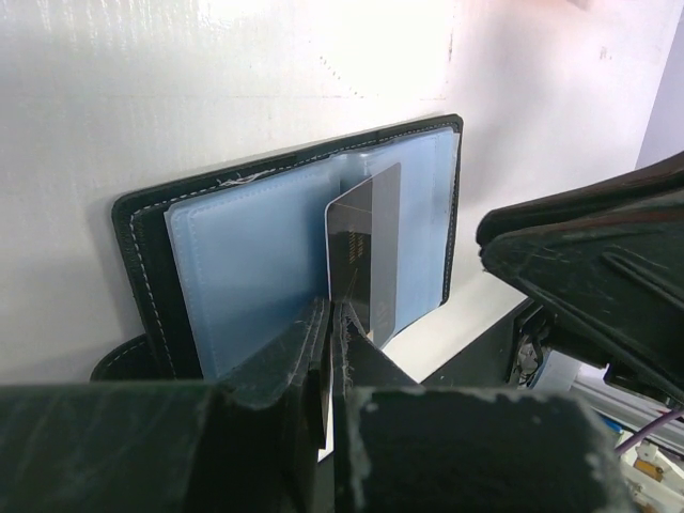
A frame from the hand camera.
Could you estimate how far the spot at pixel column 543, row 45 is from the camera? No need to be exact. ~10 in
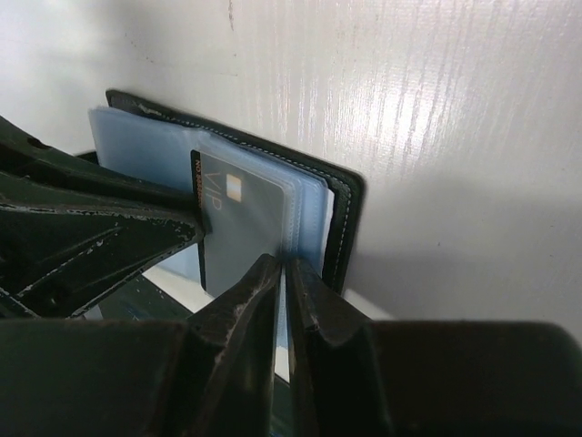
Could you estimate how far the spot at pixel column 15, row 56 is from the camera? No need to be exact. ~11 in
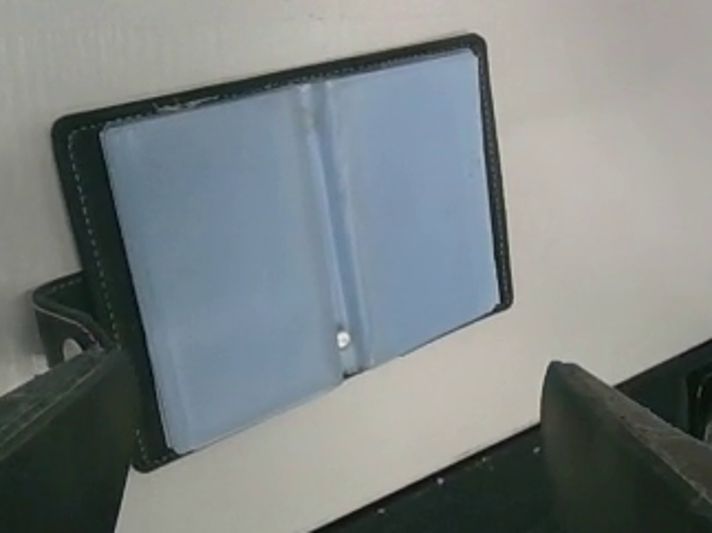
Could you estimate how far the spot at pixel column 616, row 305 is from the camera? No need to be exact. ~15 in
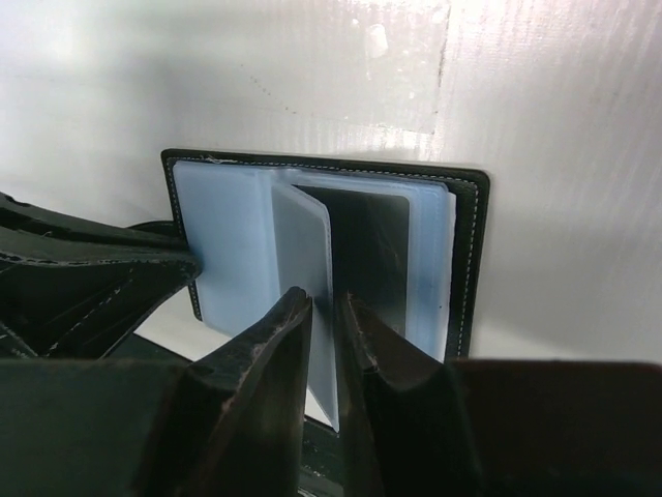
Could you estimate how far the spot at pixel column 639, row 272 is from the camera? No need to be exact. ~5 in
